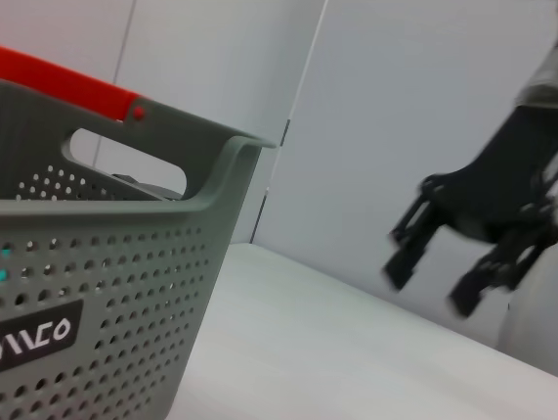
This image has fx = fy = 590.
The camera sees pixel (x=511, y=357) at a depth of 80 cm.
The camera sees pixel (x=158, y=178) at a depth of 71 cm.
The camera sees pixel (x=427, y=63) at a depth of 86 cm.
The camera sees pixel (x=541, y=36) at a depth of 81 cm.
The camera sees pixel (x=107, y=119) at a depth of 44 cm.
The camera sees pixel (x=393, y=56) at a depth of 88 cm.
